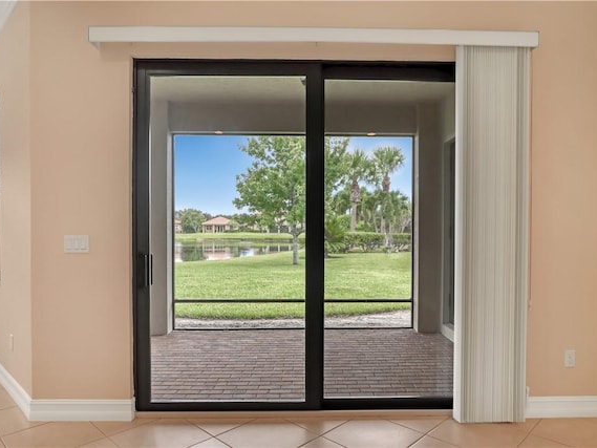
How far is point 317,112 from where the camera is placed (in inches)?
105

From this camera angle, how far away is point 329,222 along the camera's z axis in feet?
9.27

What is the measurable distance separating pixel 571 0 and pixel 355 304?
8.25ft

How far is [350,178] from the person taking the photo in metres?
2.87

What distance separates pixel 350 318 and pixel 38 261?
7.09 ft

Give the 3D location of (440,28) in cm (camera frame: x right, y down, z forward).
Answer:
(92, -127, 260)

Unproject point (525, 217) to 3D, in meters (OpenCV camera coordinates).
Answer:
(1.44, -0.04, 2.54)

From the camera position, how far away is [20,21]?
283 cm

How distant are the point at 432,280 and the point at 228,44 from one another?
2141 millimetres

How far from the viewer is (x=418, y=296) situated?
295 centimetres

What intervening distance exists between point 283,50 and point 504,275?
6.63ft

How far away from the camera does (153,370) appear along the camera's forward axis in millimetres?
2938

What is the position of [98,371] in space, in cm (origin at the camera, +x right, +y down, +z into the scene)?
(-130, 96, 266)

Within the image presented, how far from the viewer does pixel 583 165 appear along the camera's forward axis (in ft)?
8.63

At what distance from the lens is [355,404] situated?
2.69 m

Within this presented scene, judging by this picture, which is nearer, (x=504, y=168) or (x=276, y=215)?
(x=504, y=168)

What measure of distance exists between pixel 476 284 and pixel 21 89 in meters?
3.29

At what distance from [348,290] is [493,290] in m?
0.97

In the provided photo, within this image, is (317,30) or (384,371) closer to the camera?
(317,30)

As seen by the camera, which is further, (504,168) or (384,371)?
(384,371)

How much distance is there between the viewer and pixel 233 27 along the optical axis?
2.49 meters
